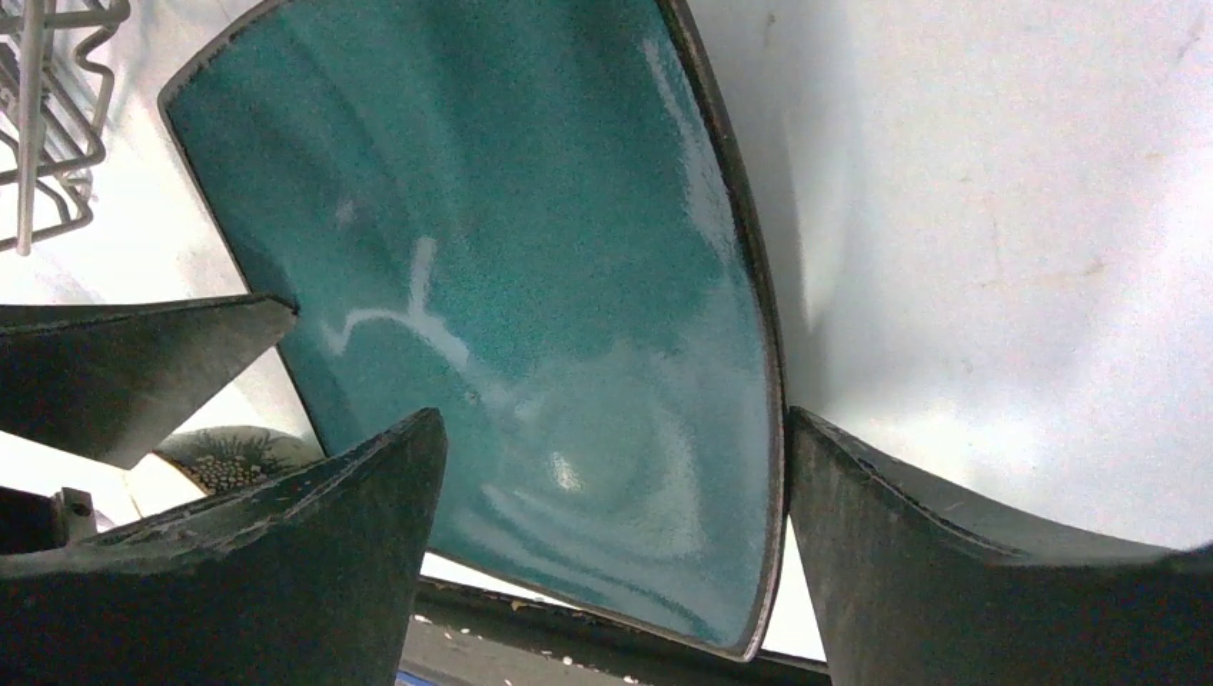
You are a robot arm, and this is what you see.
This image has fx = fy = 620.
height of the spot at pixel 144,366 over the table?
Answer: 0.058 meters
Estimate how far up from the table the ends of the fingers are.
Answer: 0.021 meters
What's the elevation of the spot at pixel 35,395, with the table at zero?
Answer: 0.082 meters
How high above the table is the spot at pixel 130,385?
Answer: 0.063 meters
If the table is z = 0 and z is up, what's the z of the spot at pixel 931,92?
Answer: 0.000 meters
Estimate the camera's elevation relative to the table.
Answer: 0.122 meters
